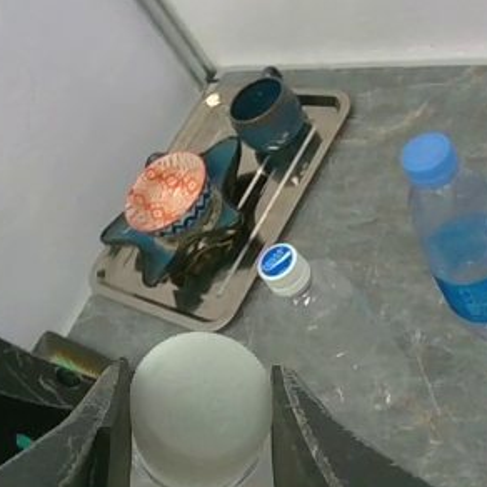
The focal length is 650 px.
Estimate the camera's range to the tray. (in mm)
approx. 747 mm
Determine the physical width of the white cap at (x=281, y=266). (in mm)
approx. 38 mm
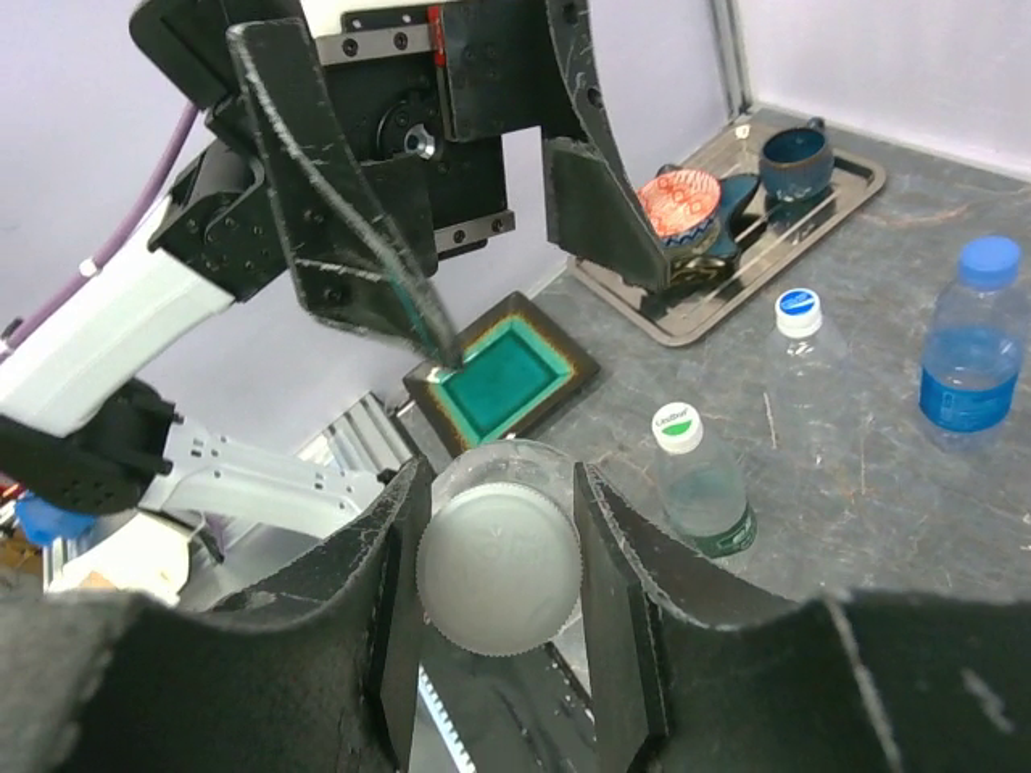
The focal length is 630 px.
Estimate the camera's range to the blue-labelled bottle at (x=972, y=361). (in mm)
approx. 453 mm
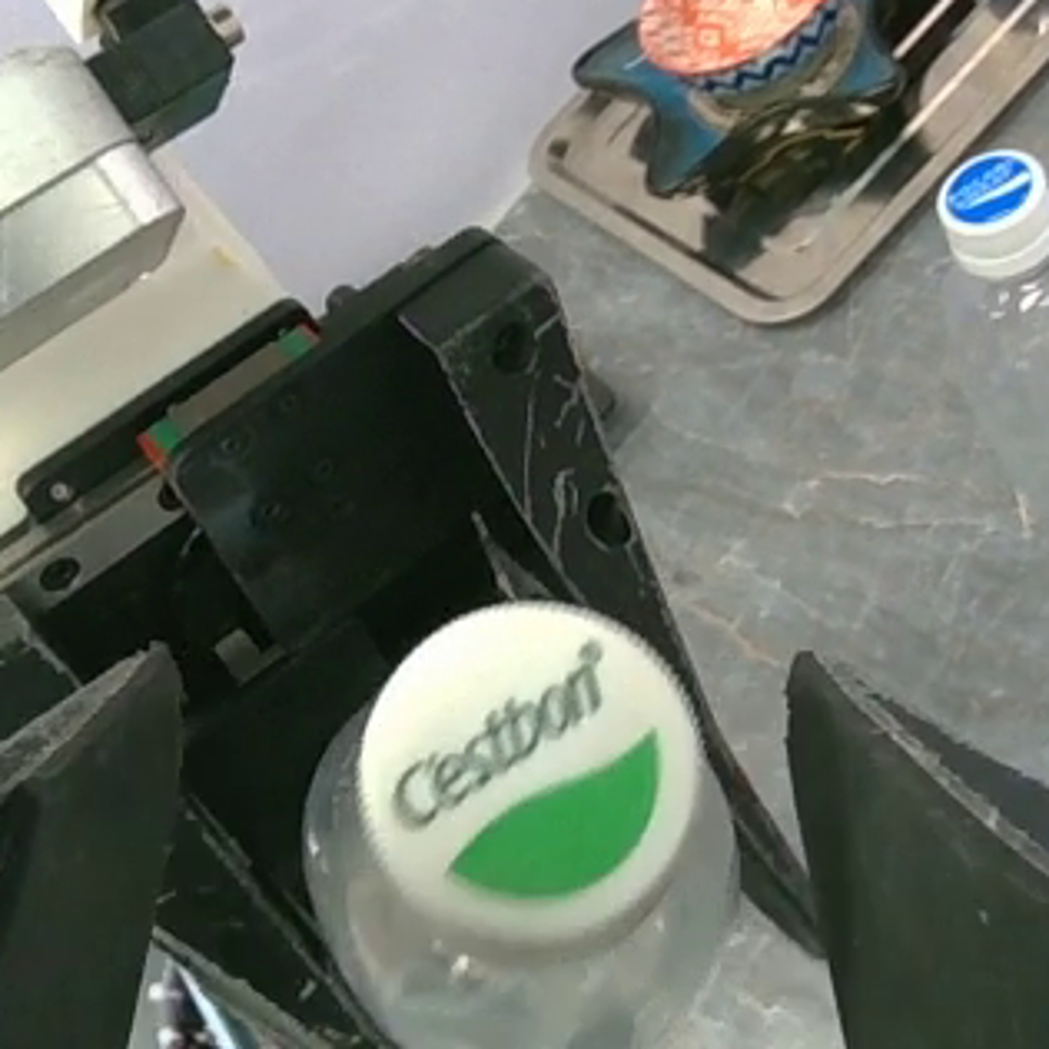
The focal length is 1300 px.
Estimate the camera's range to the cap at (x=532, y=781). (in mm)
approx. 121 mm
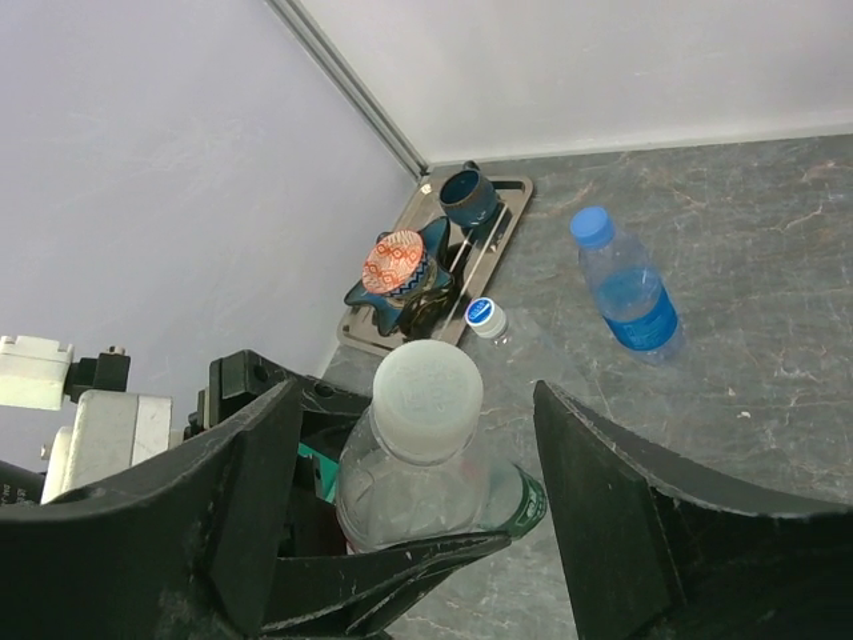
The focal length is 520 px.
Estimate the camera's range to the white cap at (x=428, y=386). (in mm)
approx. 156 mm
